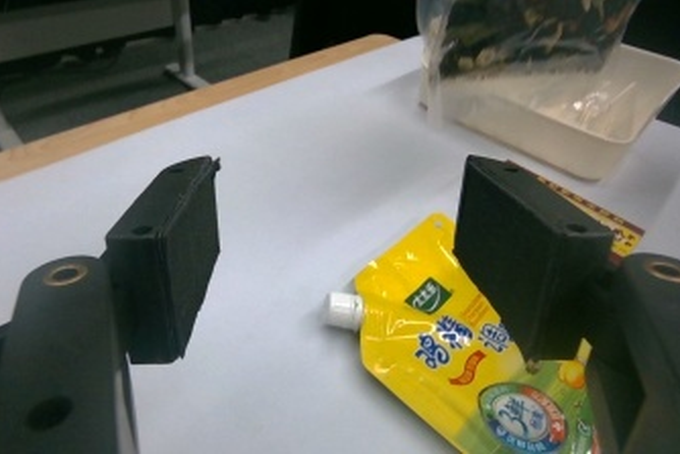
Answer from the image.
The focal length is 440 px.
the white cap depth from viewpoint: 10.3 inches
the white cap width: 0.9 inches
